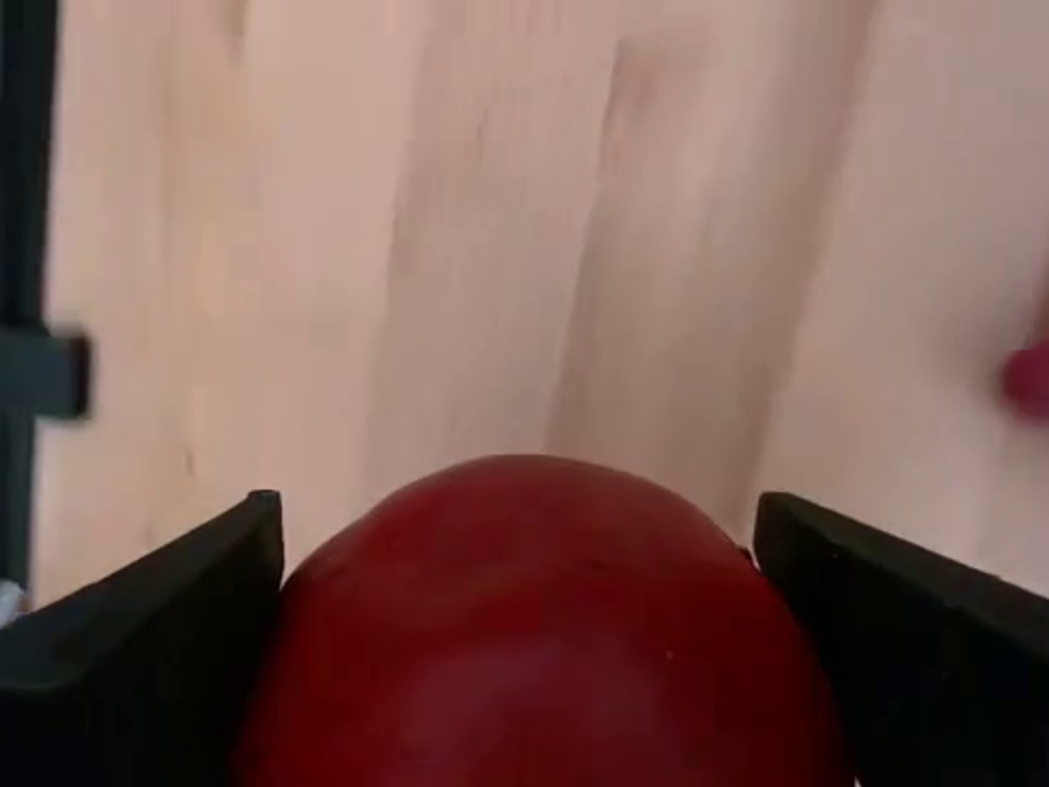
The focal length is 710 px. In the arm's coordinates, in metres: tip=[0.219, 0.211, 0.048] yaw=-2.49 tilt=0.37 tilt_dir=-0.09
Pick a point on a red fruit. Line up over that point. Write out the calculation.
Red fruit: at (540, 637)
Where the gripper would land: (533, 518)
Offset right in the picture ≈ 0.008 m
Offset up in the picture ≈ 0.000 m
Picture right, in the arm's axes = (cos(yaw), sin(yaw)) = (cos(-2.49), sin(-2.49)) = (-0.795, -0.606)
Picture up, in the arm's axes = (-sin(yaw), cos(yaw)) = (0.606, -0.795)
Move = offset right × picture right + offset up × picture up = 0.008 × (-0.795, -0.606) + 0.000 × (0.606, -0.795) = (-0.006, -0.005) m
Goal = tip + move = (0.219, 0.211) + (-0.006, -0.005) = (0.213, 0.206) m
Length of the move = √((-0.006)² + (-0.005)²) = 0.008 m
Lined up already (within 0.02 m)? 0.008 < 0.02, so yes
